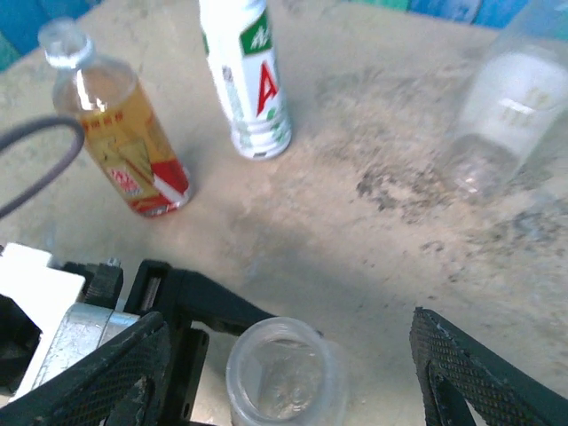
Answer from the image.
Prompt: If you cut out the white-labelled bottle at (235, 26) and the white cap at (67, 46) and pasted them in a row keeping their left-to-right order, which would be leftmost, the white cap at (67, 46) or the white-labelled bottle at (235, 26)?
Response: The white cap.

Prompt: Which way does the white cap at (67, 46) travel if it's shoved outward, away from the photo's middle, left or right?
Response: Left.

